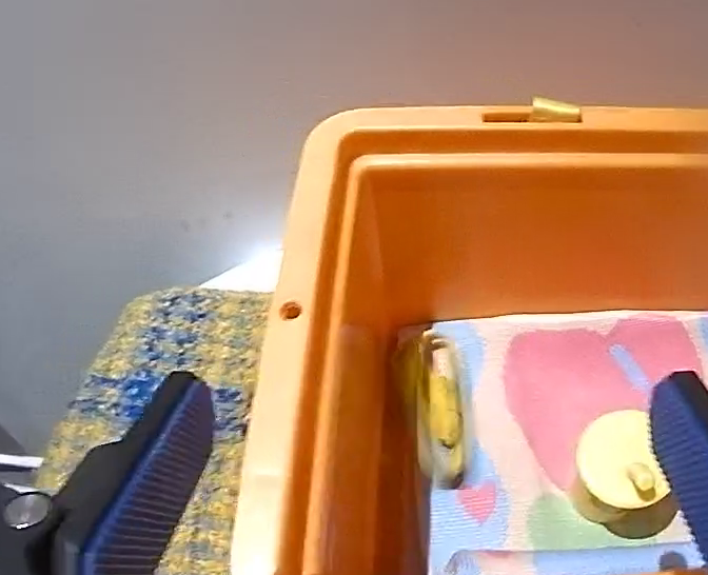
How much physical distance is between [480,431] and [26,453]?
25.11 inches

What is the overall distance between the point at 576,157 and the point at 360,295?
0.312 feet

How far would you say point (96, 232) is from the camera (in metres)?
0.391

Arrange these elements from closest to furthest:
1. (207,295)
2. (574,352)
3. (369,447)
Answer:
(369,447) < (574,352) < (207,295)

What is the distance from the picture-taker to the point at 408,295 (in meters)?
0.295

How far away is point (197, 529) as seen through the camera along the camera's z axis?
0.916 feet

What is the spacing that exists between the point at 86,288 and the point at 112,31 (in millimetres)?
209

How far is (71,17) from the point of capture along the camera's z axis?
0.274 m

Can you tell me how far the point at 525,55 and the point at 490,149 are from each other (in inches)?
3.50

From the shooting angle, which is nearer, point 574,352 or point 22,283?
point 574,352

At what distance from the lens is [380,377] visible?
0.893ft

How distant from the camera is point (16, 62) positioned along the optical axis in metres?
0.293

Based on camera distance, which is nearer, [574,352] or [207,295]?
[574,352]

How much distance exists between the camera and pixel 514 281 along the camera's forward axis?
11.20 inches

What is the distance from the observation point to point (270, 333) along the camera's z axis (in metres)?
0.182

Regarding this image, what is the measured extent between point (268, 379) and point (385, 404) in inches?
4.61

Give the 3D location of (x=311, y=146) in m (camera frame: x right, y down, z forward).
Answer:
(-0.016, -0.050, 0.230)

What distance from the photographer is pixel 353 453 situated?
202 millimetres

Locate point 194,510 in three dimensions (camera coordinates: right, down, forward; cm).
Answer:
(-7.6, 10.5, 28.5)

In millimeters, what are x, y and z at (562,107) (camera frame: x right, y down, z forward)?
(76, -66, 224)

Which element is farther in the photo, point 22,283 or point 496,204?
point 22,283

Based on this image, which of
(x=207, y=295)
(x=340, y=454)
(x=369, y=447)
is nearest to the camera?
(x=340, y=454)

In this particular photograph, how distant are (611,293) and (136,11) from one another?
26.1 cm
